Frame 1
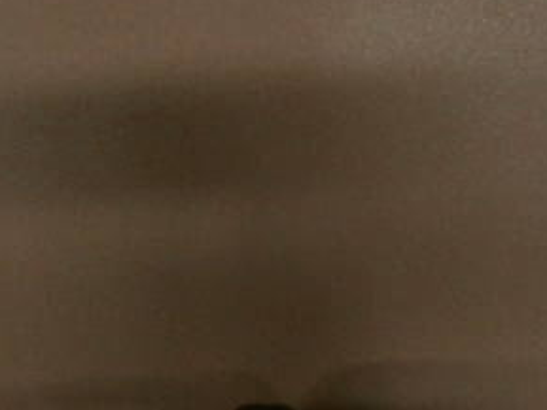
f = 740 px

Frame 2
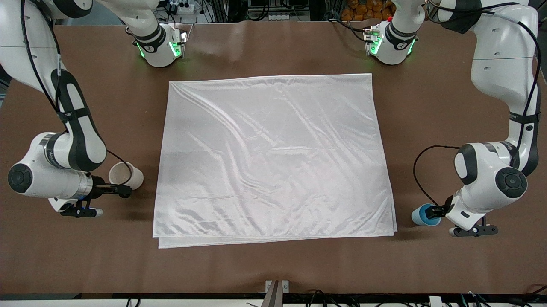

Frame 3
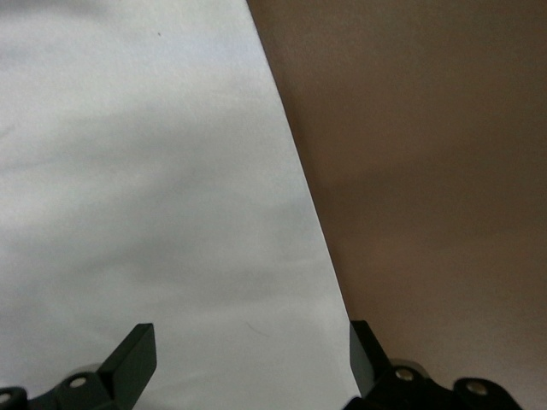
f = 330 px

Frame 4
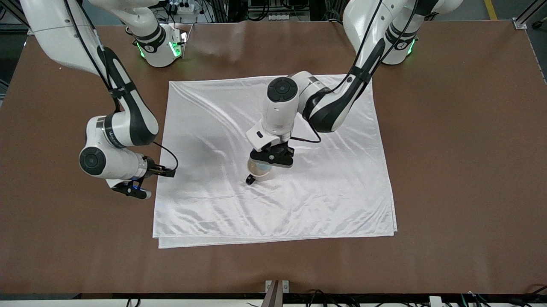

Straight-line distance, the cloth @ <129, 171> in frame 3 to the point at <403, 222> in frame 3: 17.5 centimeters.
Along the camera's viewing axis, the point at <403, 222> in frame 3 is 21.4 centimeters out.
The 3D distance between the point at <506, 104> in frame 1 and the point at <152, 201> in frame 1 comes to 9.6 centimeters.
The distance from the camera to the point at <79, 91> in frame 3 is 18.3 centimeters.
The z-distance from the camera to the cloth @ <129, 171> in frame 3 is 20.0 centimeters.
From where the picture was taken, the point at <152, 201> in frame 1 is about 20.2 centimeters away.
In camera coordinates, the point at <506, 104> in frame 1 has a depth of 18.6 centimeters.
